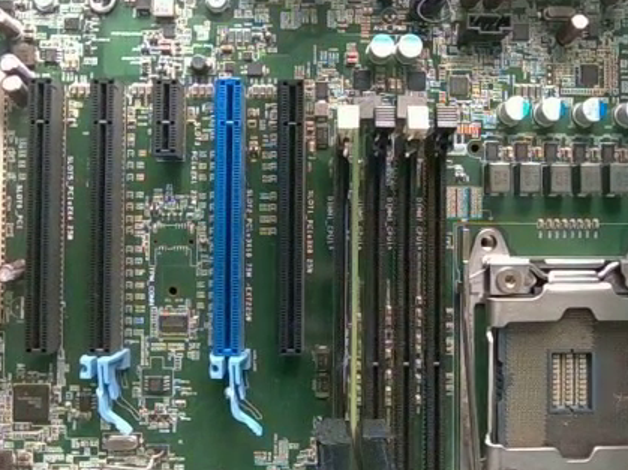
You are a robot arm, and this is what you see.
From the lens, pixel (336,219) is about 20 centimeters away.
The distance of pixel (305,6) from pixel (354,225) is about 8 centimeters.
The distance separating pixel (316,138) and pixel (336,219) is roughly 3 centimeters.
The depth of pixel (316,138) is 20 centimeters.
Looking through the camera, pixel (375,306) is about 20 centimeters away.
